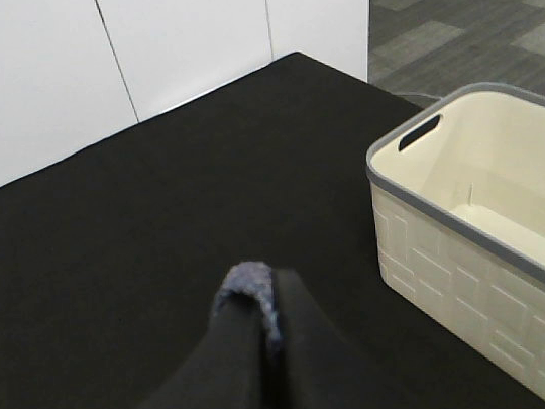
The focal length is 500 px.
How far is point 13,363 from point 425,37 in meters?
2.529

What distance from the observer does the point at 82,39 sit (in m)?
0.944

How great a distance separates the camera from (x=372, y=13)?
2.939 metres

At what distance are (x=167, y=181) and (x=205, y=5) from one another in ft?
1.367

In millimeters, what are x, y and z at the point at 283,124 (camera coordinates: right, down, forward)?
(22, -163, 1006)

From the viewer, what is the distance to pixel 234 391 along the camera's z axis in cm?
7.2

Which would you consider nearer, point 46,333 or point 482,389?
point 482,389

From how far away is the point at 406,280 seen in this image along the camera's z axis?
645 mm

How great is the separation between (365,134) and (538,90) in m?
1.595

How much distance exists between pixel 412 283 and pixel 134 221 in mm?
467

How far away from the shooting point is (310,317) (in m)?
0.094

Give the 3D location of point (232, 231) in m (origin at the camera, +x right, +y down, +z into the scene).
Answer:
(-0.064, 0.044, 0.802)

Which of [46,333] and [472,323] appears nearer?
[472,323]

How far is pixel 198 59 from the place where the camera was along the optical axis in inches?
43.77

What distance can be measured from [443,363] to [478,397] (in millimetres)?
50

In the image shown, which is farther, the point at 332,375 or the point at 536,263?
the point at 536,263

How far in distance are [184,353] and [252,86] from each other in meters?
0.670

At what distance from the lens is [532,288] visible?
0.470 metres

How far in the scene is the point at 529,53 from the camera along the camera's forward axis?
238.7 centimetres

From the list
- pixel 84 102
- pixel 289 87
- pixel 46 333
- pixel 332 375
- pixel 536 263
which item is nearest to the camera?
pixel 332 375

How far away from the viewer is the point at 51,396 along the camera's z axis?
63.7 centimetres

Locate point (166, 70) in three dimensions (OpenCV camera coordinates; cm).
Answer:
(-23.4, -29.6, 107.8)

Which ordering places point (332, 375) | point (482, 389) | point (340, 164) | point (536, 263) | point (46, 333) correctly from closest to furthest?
point (332, 375), point (536, 263), point (482, 389), point (46, 333), point (340, 164)
